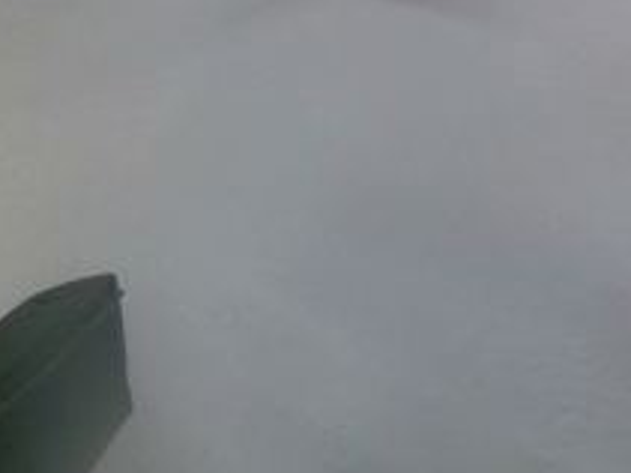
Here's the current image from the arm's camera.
how far the surface at x=55, y=423 from the surface at x=369, y=345
A rough figure will do.
=> 3 inches
Estimate depth: the surface at x=168, y=372. A rough figure will do.
=> 6 inches
Let me know the depth of the surface at x=509, y=363. A rough figure will do.
=> 6 inches
Is the surface at x=55, y=423 out past 2.1 inches from the camera?
=> Yep
